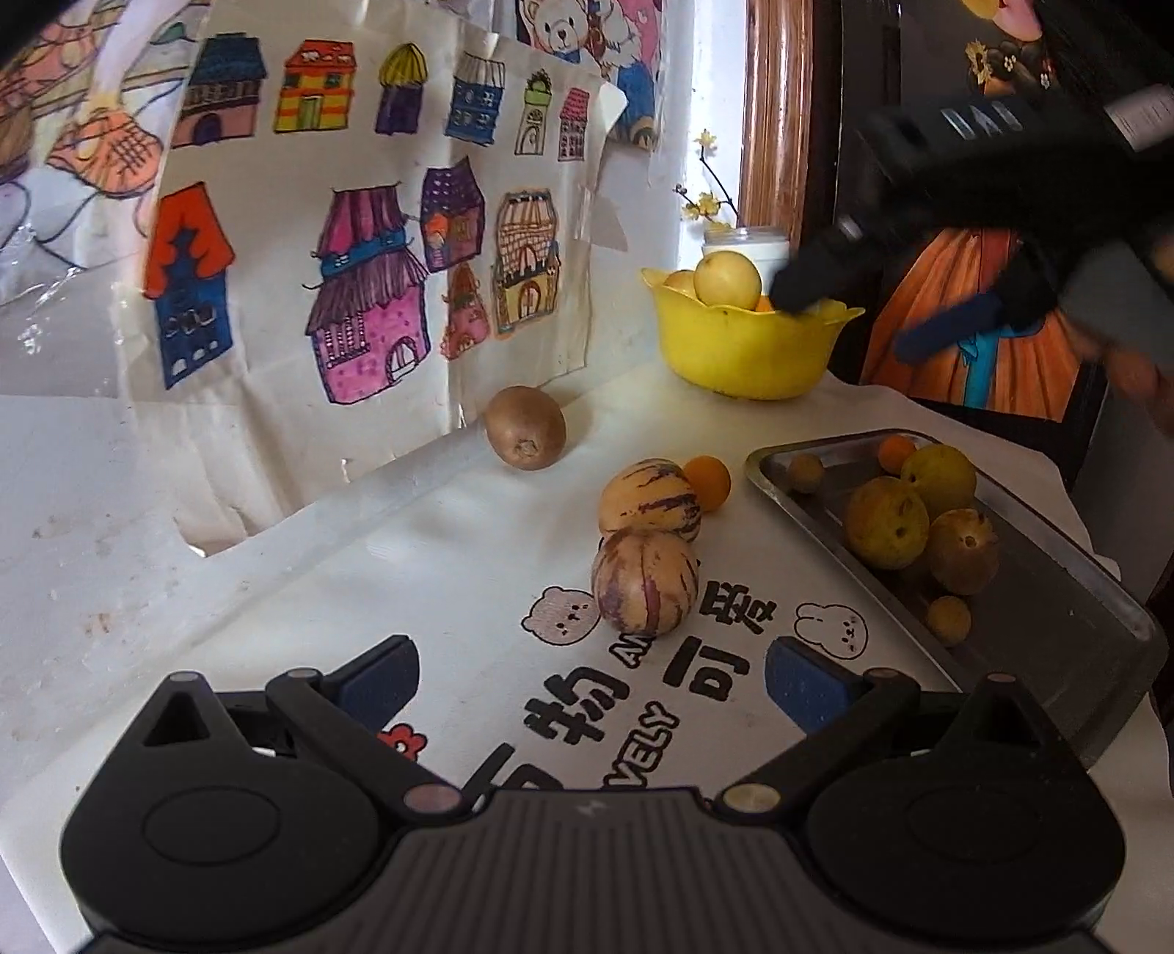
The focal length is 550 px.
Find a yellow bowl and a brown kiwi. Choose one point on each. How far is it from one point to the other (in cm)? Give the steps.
Yellow bowl: pixel (742, 353), depth ≈ 43.9 cm
Brown kiwi: pixel (525, 426), depth ≈ 33.5 cm
Gap in the image plane ≈ 18.8 cm
Depth gap = 43.9 − 33.5 = 10.4 cm
Straight-line distance = √(gap in the image plane² + depth gap²) = √(18.8² + 10.4²) = 21.5 cm
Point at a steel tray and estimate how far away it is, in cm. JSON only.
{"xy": [1028, 588], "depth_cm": 26.2}
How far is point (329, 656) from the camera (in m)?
0.213
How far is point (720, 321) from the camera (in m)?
0.422
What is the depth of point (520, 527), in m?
0.306
